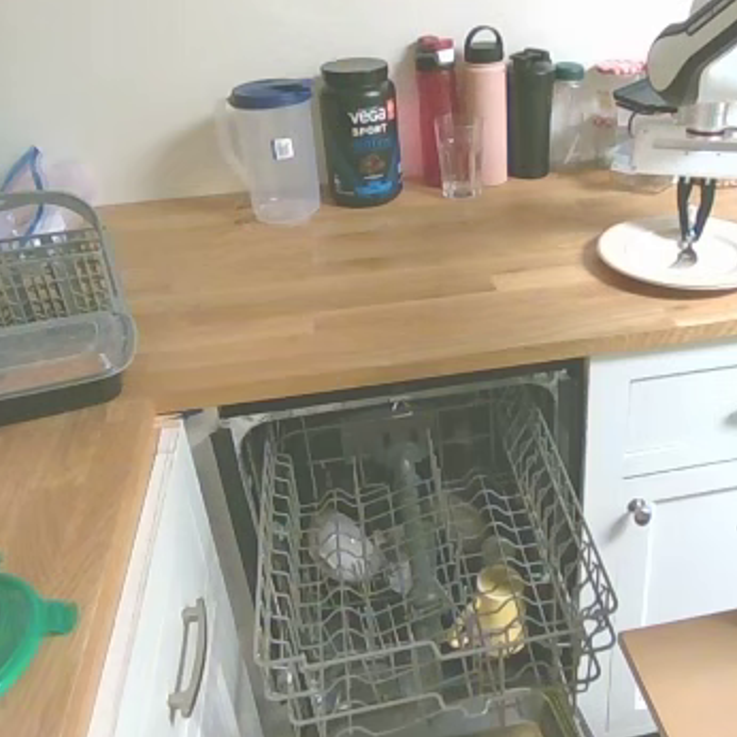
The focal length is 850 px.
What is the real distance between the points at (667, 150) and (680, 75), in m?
0.20
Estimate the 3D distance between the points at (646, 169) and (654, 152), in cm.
2.7
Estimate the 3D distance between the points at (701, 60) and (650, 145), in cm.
24.0
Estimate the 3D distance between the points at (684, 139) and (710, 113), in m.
0.06
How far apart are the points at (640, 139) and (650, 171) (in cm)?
5.0
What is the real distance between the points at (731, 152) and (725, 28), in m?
0.29
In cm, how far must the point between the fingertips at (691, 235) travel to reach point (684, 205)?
5.3
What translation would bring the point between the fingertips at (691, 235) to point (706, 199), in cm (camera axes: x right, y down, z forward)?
1.1, -4.9, -3.9
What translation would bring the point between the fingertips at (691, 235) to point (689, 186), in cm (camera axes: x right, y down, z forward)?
-1.4, -6.7, -4.4
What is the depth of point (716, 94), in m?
1.03
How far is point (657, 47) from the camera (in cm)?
102.9
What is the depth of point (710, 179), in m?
1.21
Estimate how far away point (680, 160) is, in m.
1.20
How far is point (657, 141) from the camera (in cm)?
119.4
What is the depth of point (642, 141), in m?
1.20
